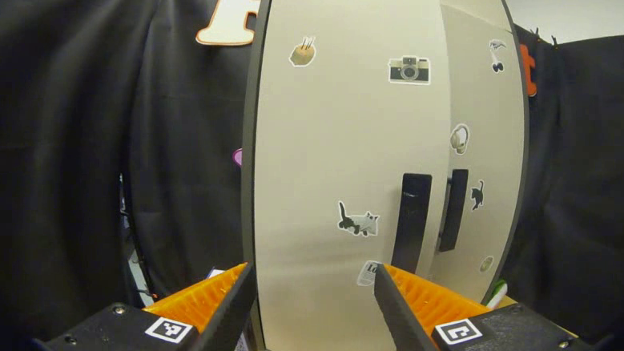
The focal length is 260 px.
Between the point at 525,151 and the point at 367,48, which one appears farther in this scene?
the point at 525,151

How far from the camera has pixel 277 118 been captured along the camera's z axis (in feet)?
1.04

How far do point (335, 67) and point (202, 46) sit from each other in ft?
1.87

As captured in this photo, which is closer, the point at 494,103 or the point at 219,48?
the point at 494,103

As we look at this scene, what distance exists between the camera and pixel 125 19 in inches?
17.28

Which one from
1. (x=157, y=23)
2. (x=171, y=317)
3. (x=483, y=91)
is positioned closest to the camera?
(x=171, y=317)

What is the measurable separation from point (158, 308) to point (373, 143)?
26.0 cm

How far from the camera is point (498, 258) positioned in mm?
411

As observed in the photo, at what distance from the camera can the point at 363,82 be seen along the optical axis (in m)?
0.27

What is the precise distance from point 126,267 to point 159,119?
0.55 meters

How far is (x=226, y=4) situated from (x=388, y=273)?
86.1 centimetres

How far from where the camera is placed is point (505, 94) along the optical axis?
34.9 centimetres

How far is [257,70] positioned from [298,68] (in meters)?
0.06

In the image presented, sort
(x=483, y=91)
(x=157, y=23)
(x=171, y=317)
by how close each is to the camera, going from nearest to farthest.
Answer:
(x=171, y=317), (x=483, y=91), (x=157, y=23)

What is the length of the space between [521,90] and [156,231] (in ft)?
3.42

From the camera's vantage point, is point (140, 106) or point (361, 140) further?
point (140, 106)

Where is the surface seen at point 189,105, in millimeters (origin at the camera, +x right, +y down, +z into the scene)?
(-360, -225, 661)

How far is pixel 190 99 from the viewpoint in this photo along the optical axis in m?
0.66

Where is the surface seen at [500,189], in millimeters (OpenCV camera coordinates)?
(343, 37, 377)

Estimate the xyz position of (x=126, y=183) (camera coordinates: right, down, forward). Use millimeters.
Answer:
(-571, 42, 638)

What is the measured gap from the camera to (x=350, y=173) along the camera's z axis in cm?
29.2

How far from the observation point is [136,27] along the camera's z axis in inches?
19.70

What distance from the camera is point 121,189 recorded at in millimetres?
634
